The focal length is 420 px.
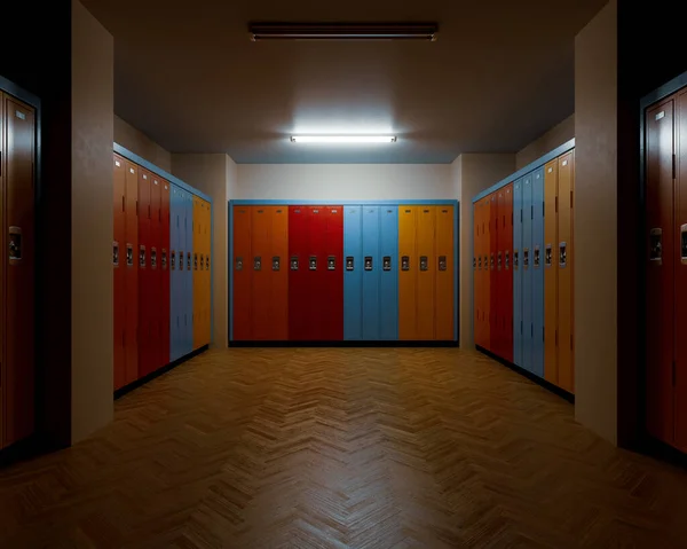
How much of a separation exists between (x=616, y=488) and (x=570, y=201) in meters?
2.42

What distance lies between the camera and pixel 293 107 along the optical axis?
475cm

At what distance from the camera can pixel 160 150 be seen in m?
6.43

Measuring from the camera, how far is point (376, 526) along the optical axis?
1791 millimetres

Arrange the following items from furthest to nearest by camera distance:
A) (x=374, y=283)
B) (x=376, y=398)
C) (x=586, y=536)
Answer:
(x=374, y=283), (x=376, y=398), (x=586, y=536)

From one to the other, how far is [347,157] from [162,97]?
10.3 ft

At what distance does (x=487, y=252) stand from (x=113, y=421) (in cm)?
496

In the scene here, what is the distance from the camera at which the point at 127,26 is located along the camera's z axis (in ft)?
10.4

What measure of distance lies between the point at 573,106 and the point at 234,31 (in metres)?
3.77

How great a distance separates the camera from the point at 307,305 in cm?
687

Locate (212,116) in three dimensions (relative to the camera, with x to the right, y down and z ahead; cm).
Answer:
(-159, -192, 504)

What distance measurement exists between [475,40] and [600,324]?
2420 mm

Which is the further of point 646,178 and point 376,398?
point 376,398

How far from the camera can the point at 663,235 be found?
8.31 ft

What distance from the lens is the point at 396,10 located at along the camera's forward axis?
302 cm

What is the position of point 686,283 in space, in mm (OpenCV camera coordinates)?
(1952, 52, 2363)

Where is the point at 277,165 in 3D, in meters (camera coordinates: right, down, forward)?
(-1.16, -1.91, 7.30)

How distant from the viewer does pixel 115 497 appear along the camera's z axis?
2051 millimetres

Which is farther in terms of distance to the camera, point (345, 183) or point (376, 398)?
point (345, 183)

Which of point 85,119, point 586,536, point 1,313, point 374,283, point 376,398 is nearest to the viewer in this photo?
point 586,536

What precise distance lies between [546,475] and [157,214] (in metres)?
4.38

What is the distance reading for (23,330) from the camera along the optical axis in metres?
2.53

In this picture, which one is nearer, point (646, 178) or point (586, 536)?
point (586, 536)
